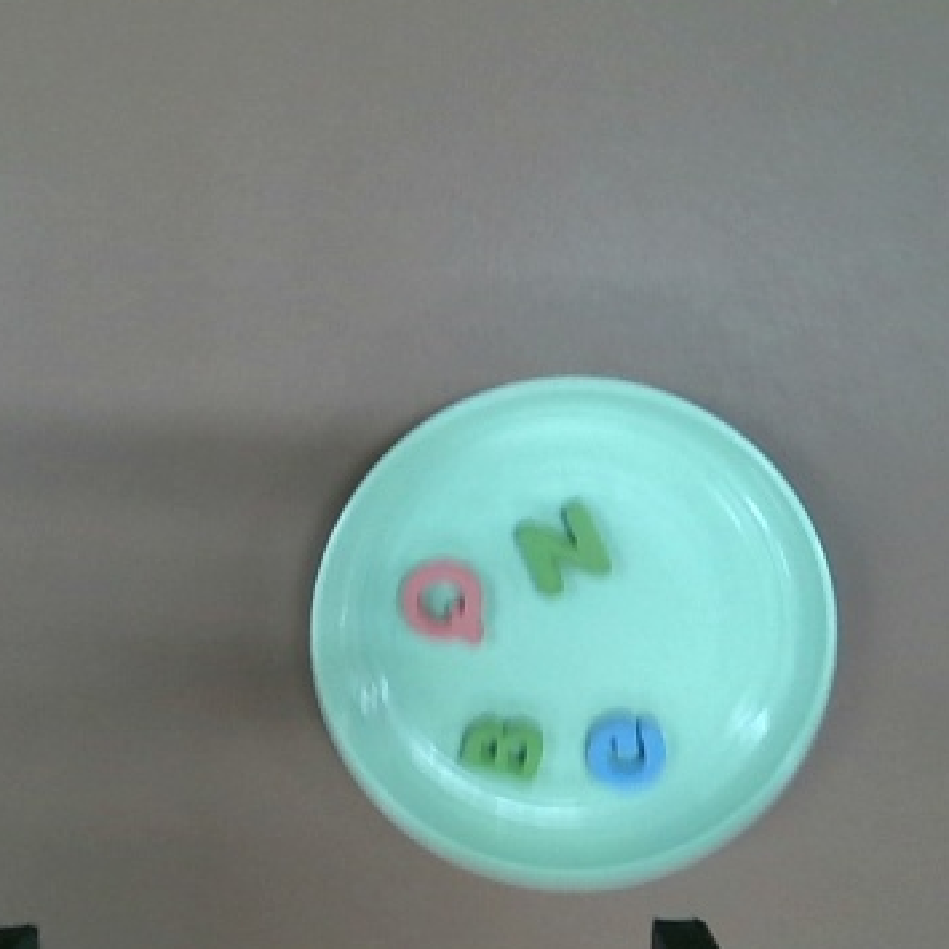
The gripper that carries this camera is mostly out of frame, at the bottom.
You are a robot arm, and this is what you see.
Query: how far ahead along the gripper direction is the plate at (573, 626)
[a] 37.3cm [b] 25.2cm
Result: b
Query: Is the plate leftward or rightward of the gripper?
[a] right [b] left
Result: a
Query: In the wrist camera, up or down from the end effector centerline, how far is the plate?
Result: 0.5cm up
